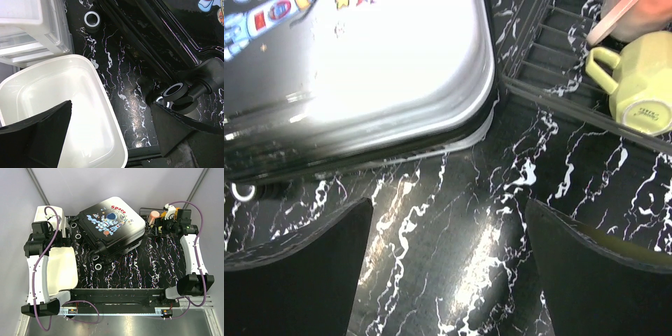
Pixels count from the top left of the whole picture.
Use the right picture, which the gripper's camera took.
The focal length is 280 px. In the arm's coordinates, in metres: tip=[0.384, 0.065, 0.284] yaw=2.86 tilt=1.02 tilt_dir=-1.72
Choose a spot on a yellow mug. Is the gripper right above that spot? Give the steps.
Yellow mug: pixel (637, 77)
Where the gripper would land: (488, 208)
Offset right in the image ≈ 0.174 m
Offset up in the image ≈ 0.141 m
Image right, in the arm's axes = (cos(yaw), sin(yaw)) = (cos(2.86), sin(2.86)) = (-0.961, 0.278)
Image up, in the arm's axes = (-sin(yaw), cos(yaw)) = (-0.278, -0.961)
Move = offset right × image right + offset up × image up = 0.174 × (-0.961, 0.278) + 0.141 × (-0.278, -0.961) = (-0.206, -0.087) m
Target = tip + move = (0.384, 0.065) + (-0.206, -0.087) = (0.178, -0.022) m
Length of the move = √((-0.206)² + (-0.087)²) = 0.224 m
Lined up (within 0.02 m)? 0.224 ≥ 0.02, so no
